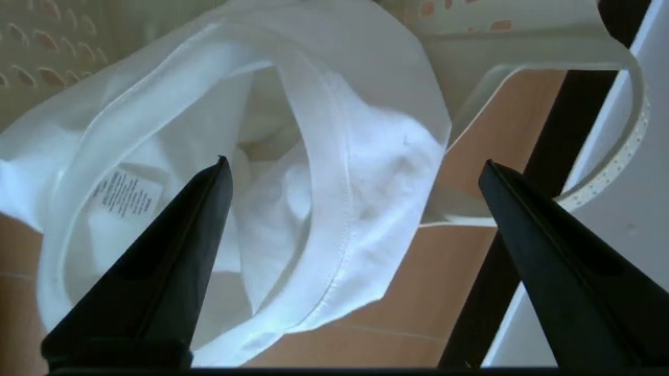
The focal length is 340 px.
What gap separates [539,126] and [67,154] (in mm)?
749

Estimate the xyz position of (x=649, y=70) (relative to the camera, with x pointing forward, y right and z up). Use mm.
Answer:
(526, 499, 186)

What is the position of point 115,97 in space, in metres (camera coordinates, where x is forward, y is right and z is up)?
(0.148, -0.096, 0.040)

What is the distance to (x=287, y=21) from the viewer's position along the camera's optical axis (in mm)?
171

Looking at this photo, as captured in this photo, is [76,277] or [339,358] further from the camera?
[339,358]

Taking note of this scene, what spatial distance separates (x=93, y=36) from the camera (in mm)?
333

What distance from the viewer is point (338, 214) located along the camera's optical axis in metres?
0.184

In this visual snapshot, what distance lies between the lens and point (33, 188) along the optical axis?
6.22 inches

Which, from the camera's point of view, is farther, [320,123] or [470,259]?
[470,259]

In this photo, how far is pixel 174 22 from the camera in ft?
1.400

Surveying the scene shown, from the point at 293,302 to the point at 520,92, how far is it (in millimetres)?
629

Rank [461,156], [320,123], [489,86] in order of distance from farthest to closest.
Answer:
1. [461,156]
2. [489,86]
3. [320,123]

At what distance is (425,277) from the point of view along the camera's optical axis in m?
0.680

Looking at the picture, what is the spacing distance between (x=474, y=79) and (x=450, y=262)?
0.498m

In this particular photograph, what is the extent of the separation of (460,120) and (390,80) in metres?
0.072

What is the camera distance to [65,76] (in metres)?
0.254

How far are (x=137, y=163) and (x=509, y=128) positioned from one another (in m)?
0.655

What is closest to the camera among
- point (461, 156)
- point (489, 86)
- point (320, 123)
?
point (320, 123)

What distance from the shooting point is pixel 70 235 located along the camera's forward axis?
0.570ft

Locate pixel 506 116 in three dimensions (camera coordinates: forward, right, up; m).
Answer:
(0.637, 0.329, 0.136)

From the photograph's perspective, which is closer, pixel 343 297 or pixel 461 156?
pixel 343 297

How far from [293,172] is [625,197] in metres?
0.577

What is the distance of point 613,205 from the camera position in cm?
52.6
